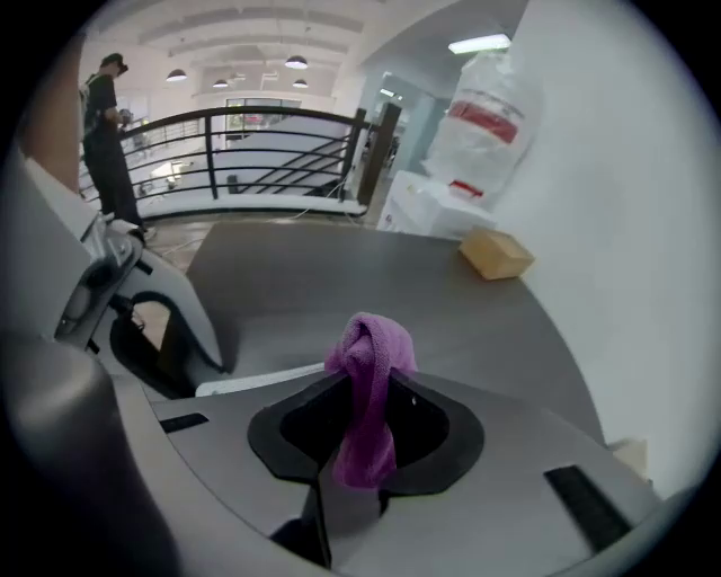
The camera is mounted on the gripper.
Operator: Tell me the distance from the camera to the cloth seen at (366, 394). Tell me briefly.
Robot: 9.4 centimetres, roughly.
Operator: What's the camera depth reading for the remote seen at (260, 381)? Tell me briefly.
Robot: 13.0 centimetres or so.
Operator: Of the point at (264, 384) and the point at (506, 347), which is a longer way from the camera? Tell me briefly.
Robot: Looks like the point at (506, 347).
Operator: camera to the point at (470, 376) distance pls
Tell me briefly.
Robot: 18.5 centimetres, roughly.
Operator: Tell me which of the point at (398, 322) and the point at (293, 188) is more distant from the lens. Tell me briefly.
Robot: The point at (293, 188) sits farther back.
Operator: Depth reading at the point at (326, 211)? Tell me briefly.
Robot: Maybe 175.6 centimetres.
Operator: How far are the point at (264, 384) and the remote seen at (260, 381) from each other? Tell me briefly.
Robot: approx 0.5 centimetres
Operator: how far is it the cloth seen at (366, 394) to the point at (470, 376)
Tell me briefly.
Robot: I get 17.2 centimetres.
